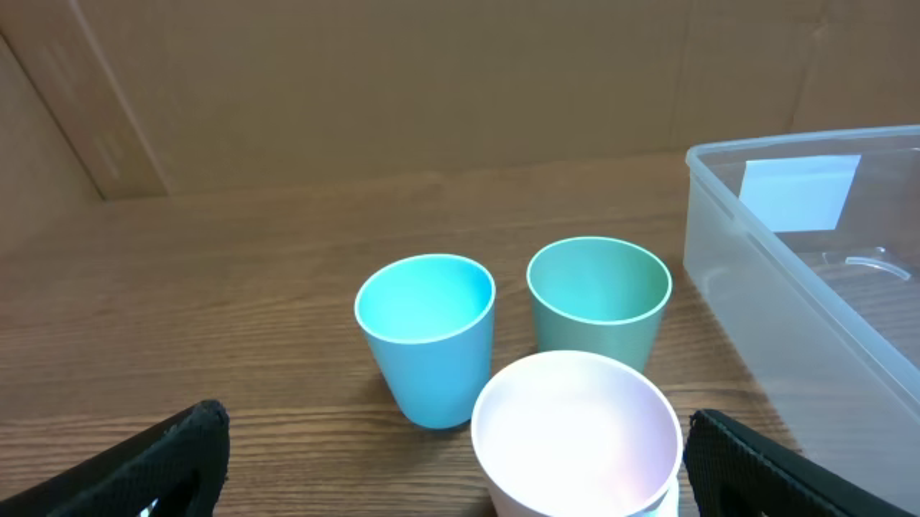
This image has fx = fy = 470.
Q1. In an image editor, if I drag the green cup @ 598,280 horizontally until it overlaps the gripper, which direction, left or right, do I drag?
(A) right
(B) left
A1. (B) left

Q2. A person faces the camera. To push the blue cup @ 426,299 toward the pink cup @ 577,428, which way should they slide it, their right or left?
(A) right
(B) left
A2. (B) left

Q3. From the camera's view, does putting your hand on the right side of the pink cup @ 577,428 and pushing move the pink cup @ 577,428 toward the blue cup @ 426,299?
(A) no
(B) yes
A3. (B) yes

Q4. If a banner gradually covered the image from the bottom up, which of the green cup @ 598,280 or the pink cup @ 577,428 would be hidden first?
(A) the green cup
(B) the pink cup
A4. (B) the pink cup

